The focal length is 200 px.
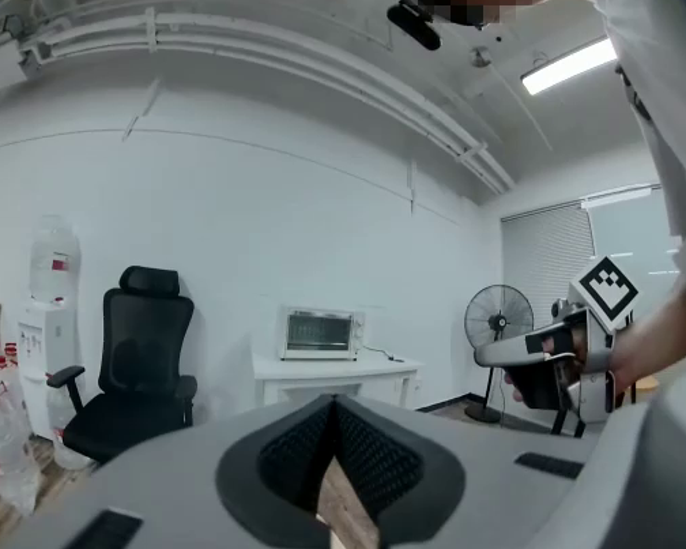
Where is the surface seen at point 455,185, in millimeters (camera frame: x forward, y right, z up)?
(2343, 1405, 1123)

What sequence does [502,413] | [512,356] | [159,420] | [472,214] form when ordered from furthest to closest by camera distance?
[472,214]
[502,413]
[159,420]
[512,356]

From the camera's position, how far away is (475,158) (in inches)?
74.09

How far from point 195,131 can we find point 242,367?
65.84 inches

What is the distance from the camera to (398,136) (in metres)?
1.99

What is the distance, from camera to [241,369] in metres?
1.11

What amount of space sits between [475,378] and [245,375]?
8.690 ft

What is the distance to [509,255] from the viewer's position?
212.4 centimetres

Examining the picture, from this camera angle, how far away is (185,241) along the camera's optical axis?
1042mm

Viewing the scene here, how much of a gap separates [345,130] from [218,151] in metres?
1.10

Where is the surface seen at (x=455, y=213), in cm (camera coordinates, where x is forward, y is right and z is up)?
(225.2, 132.1, 73.7)

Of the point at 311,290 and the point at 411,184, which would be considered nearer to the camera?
the point at 311,290

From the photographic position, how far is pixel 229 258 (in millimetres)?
1154

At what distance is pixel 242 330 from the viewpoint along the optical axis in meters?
1.15

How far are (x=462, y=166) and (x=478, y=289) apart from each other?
5.525 feet

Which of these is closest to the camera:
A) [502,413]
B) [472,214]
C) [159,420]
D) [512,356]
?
[512,356]

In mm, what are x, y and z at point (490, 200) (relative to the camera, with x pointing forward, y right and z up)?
(2414, 1986, 1020)

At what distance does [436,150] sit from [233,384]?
315.0 centimetres

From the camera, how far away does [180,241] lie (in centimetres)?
102.6

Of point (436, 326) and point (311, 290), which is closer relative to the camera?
point (311, 290)

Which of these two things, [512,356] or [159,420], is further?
[159,420]

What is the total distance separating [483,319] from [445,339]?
45.3 cm

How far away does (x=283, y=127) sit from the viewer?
1.41 meters
